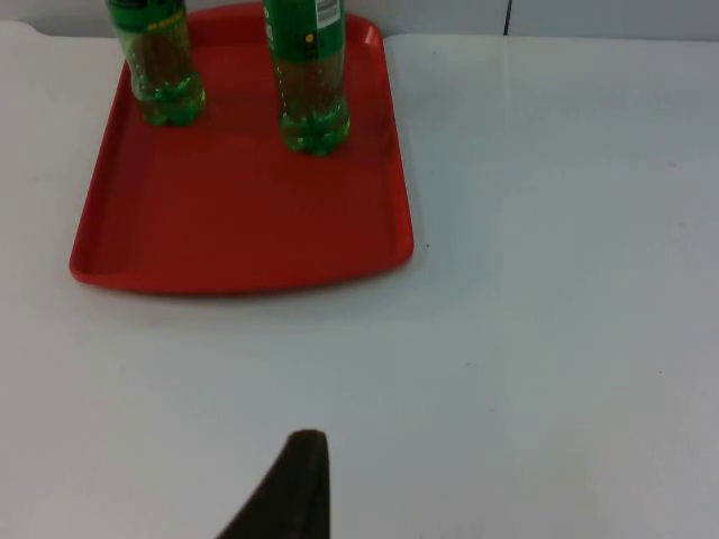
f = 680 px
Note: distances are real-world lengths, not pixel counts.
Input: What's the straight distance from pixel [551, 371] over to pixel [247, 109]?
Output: roughly 14.9in
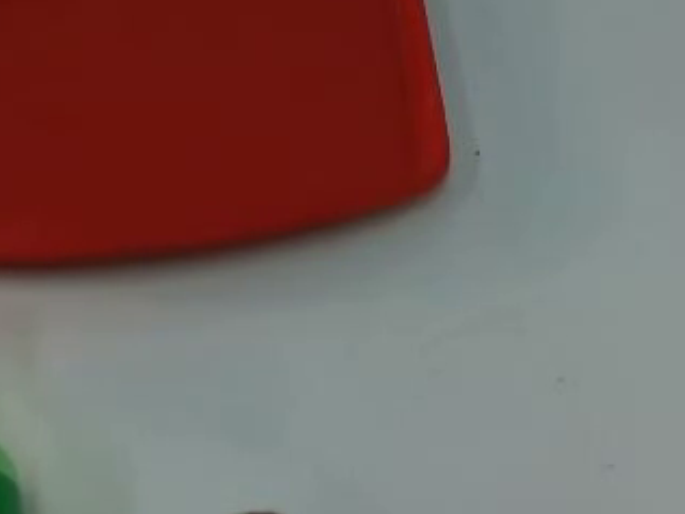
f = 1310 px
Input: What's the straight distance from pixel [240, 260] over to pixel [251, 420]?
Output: roughly 2.8in
